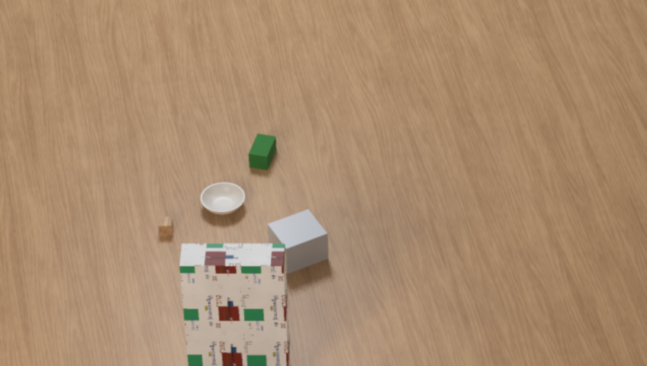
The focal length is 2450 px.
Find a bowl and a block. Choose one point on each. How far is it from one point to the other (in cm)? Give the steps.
Bowl: at (223, 197), depth ~ 475.2 cm
Block: at (262, 152), depth ~ 480.3 cm
Offset across the image ~ 11.7 cm
Depth offset = 480.3 - 475.2 = 5.1 cm
Distance = sqrt(offset across the image**2 + depth offset**2) = sqrt(11.7**2 + 5.1**2) = 12.8 cm
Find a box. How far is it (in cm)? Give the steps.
Position in the image: (300, 239)
Edge pixels: (289, 215), (308, 265)
Span in pixels = sqrt((308 - 289)**2 + (265 - 215)**2) = 53 px
Actual span ~ 10.1 cm
Depth = focal length * actual span / span in pixels = 2450 * 10.1 / 53 = 466.9 cm
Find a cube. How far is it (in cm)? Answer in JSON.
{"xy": [165, 226], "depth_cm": 466.4}
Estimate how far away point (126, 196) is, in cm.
476.9
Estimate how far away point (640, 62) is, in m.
5.04
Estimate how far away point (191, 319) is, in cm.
424.6
